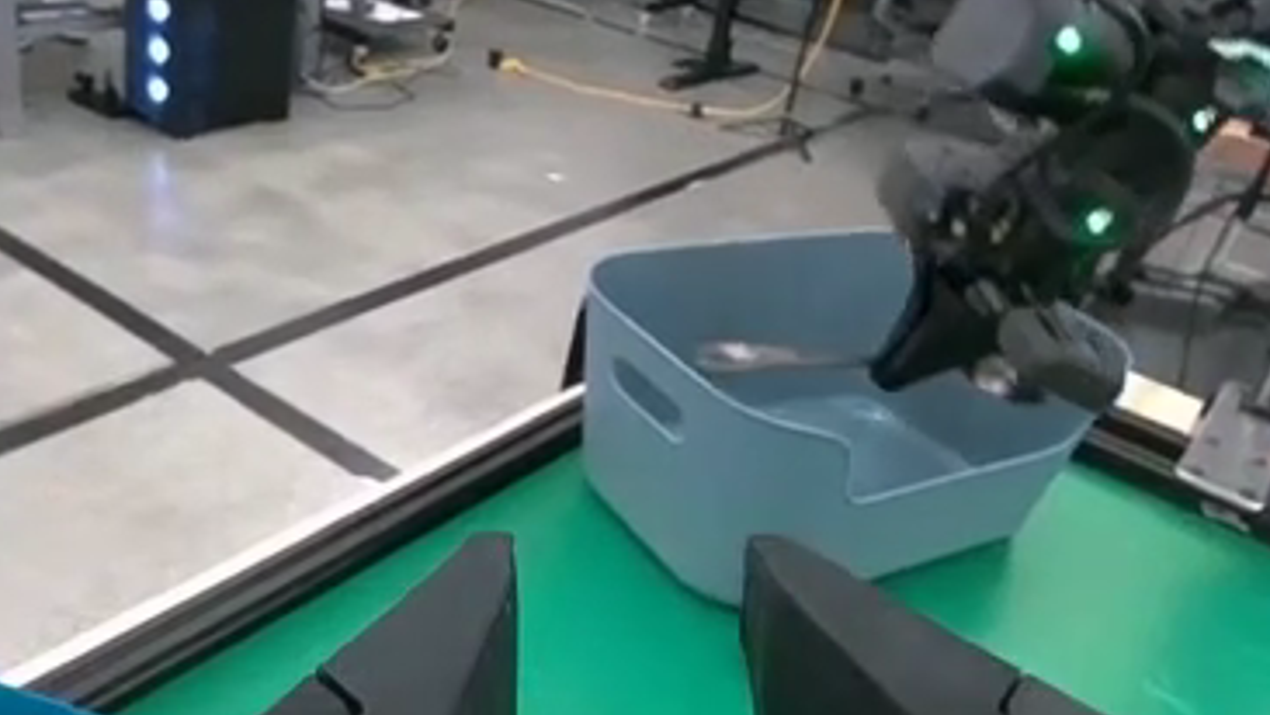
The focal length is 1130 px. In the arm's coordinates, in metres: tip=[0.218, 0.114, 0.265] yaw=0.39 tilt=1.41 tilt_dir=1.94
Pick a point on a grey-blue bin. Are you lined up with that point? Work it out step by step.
Grey-blue bin: at (799, 432)
Spot straight below the gripper: below the image
Gap right in the image ≈ 0.126 m
Gap up in the image ≈ 0.311 m
Image right, in the arm's axes = (cos(yaw), sin(yaw)) = (cos(0.39), sin(0.39)) = (0.925, 0.380)
Image up, in the arm's axes = (-sin(yaw), cos(yaw)) = (-0.380, 0.925)
Move = gap right × image right + gap up × image up = 0.126 × (0.925, 0.380) + 0.311 × (-0.380, 0.925) = (-0.002, 0.336) m
Target = tip + move = (0.218, 0.114) + (-0.002, 0.336) = (0.216, 0.450) m
Distance to move = √((-0.002)² + 0.336²) = 0.336 m
Lined up (within 0.02 m)? 0.336 ≥ 0.02, so no
